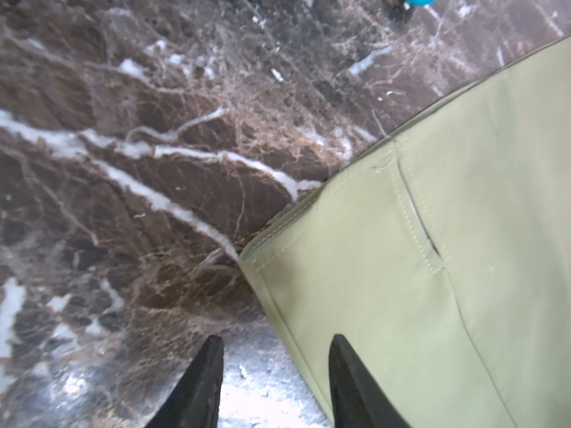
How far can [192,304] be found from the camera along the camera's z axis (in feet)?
0.36

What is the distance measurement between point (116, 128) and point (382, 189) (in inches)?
5.72

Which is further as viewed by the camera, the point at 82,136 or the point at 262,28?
the point at 262,28

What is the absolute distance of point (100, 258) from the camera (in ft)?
0.31

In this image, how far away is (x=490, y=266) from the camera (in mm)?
201

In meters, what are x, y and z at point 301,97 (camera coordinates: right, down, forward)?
(0.009, -0.061, 0.136)

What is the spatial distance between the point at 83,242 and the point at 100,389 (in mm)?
56

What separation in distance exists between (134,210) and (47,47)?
0.07 m

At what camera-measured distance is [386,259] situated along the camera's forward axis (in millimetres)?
158

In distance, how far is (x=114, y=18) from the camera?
0.326ft

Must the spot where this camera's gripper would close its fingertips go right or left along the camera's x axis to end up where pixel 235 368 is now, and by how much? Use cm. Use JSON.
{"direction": "left", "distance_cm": 1.9}

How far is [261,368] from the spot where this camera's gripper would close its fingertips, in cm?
3.6

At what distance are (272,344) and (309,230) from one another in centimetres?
5.9

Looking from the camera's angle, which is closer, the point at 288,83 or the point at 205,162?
the point at 205,162

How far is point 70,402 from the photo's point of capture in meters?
0.09

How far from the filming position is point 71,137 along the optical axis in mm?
92

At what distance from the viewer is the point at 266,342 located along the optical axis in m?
0.12

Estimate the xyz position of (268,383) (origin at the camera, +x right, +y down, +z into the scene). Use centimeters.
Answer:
(-0.9, 8.1, 12.2)

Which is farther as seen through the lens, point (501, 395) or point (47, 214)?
point (501, 395)

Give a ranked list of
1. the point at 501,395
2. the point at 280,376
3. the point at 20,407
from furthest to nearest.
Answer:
the point at 501,395
the point at 280,376
the point at 20,407

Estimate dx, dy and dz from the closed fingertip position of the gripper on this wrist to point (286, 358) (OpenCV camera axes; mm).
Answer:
(5, 20, 33)

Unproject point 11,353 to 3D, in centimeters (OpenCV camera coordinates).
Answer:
(-10.0, 4.7, 8.3)

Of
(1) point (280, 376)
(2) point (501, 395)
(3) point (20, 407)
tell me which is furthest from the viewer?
(2) point (501, 395)

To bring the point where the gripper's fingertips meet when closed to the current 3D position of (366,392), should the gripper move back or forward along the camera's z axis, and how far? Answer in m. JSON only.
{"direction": "back", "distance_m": 0.026}

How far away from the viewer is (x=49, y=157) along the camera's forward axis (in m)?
0.09

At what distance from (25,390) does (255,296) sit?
0.299 ft

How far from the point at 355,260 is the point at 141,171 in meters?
0.12
